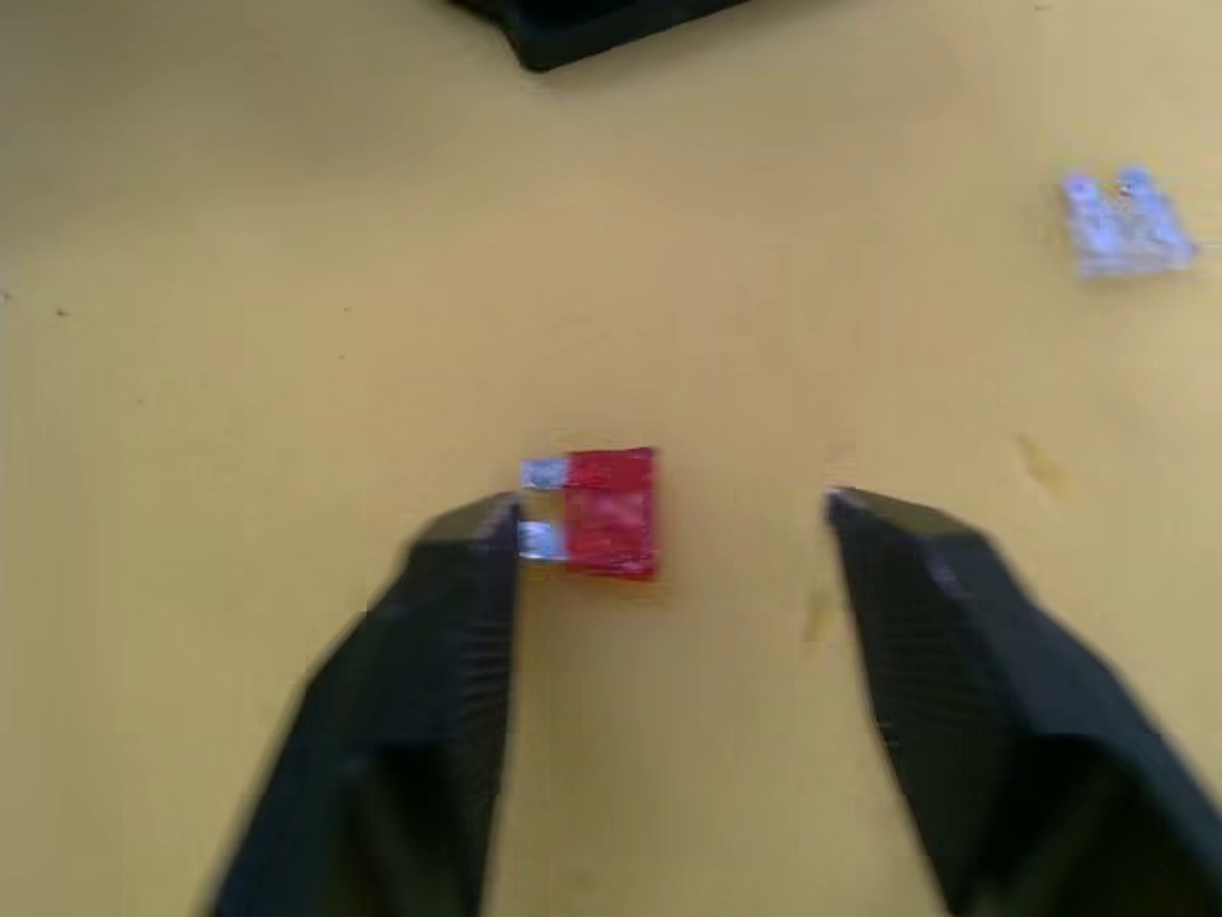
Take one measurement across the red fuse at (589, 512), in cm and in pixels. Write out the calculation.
True size ≈ 1.6 cm
Edge pixels: (589, 451), (589, 572)
Size in pixels = 572 - 451 = 121 px
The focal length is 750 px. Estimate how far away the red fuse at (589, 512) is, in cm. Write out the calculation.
Depth = focal length × true size / size in pixels = 750 × 1.6 / 121 = 9.9 cm
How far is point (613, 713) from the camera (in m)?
0.09
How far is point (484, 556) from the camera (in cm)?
7.6
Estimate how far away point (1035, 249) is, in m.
0.12
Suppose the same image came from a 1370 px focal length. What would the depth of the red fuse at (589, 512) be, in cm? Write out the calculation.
Depth = focal length × true size / size in pixels = 1370 × 1.6 / 121 = 18.1 cm
